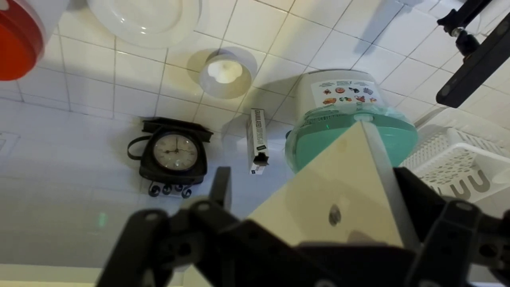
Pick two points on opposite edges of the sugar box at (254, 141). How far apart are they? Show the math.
Actual span ≈ 5.9 cm
Opposite edges: (247, 142), (267, 140)
Span in pixels = √((267 - 247)² + (142 - 140)²) = 20 px
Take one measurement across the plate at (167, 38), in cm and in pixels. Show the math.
Actual span ≈ 19.0 cm
Opposite edges: (102, 24), (197, 24)
Span in pixels = 197 - 102 = 95 px
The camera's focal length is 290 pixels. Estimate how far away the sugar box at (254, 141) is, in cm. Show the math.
Depth = focal length · actual span / span in pixels = 290 · 5.9 / 20 = 85.5 cm
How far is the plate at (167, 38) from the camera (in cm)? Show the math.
Depth = focal length · actual span / span in pixels = 290 · 19.0 / 95 = 58.0 cm
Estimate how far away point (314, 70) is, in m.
0.75
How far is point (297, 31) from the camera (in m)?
0.66
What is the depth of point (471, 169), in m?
1.08
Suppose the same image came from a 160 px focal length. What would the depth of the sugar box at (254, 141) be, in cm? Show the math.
Depth = focal length · actual span / span in pixels = 160 · 5.9 / 20 = 47.2 cm
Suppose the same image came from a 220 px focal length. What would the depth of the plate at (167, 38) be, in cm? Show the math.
Depth = focal length · actual span / span in pixels = 220 · 19.0 / 95 = 44.0 cm
